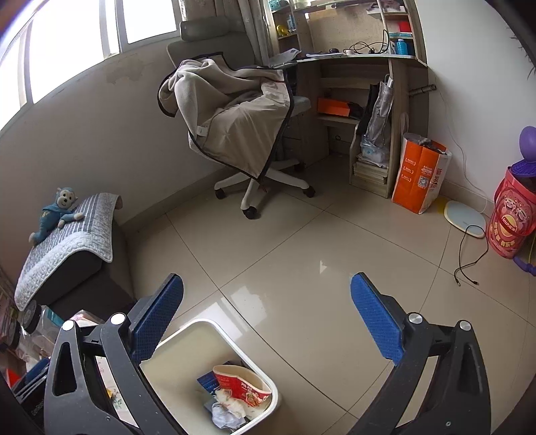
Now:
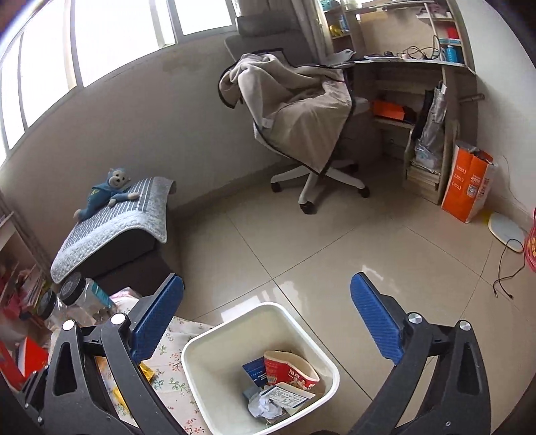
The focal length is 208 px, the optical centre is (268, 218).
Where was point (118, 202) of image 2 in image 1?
[66, 223]
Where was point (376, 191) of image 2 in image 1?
[321, 189]
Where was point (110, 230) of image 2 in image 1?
[60, 253]
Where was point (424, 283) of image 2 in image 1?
[377, 280]
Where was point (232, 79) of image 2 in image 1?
[170, 88]
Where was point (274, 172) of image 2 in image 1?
[218, 178]
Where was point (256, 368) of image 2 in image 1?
[209, 381]
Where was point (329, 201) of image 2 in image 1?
[274, 204]
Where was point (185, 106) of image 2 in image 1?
[127, 117]
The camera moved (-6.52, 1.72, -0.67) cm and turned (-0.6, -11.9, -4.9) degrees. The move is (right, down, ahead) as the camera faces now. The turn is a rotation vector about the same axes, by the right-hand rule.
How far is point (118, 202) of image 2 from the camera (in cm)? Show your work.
Same point in image 1: (66, 223)
Lens distortion: too large to triangulate
Estimated depth ≈ 71.8 cm
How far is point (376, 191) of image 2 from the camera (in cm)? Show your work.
Same point in image 1: (321, 189)
Lens distortion: too large to triangulate
Estimated depth ≈ 103.1 cm
